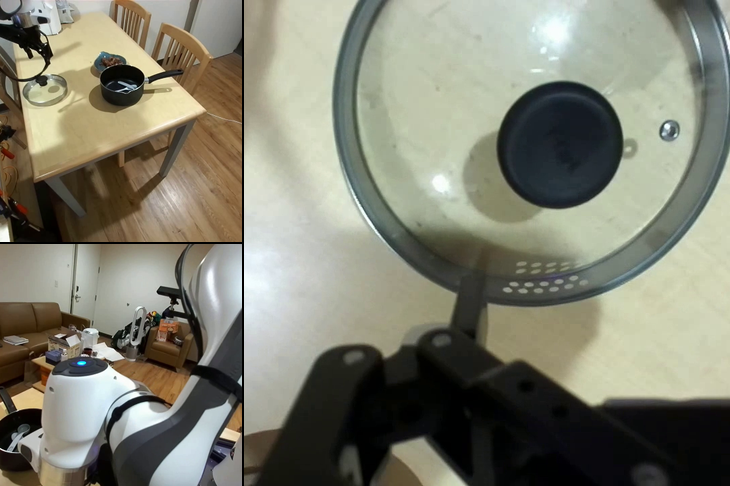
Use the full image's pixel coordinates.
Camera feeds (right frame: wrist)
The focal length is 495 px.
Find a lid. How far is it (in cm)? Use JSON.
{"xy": [560, 145], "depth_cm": 20.5}
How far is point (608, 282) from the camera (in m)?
0.32
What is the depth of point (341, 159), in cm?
27.6
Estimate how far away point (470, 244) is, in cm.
31.4
